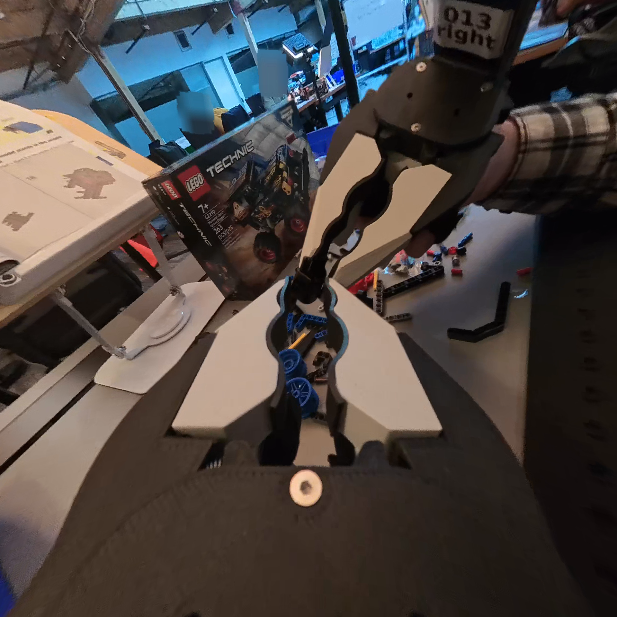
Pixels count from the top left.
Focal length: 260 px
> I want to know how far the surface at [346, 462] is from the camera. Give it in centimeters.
Approximately 19.1 centimeters
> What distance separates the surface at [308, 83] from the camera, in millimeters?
Approximately 2896 millimeters
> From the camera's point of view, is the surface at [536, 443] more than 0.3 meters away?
No
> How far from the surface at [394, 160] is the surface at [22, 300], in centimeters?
Approximately 35.6 centimeters
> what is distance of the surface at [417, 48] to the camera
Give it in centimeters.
Approximately 133.9 centimeters
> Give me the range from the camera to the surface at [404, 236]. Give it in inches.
Approximately 5.8 inches
